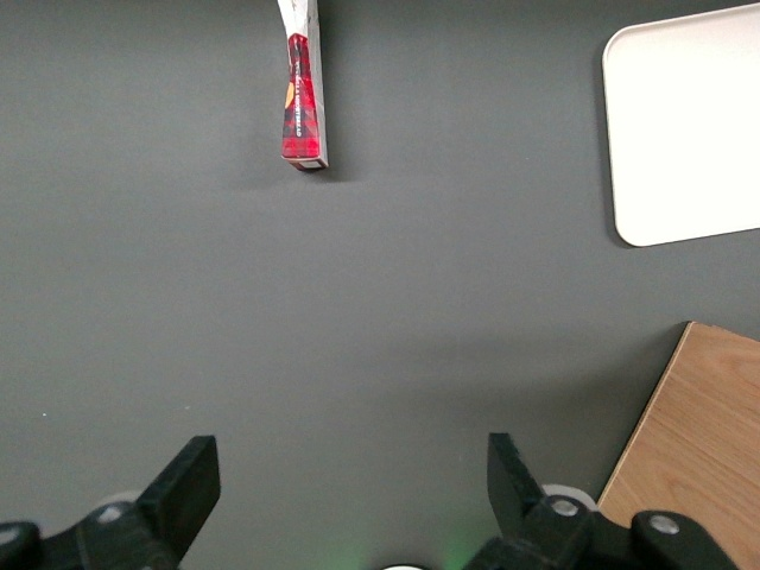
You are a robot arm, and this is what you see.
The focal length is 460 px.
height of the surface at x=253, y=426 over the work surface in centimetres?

0.0

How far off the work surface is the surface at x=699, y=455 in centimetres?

12.3

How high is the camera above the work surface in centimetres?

59.8

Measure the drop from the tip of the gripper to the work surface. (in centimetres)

44.5

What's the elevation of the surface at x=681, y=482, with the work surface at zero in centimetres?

11.8

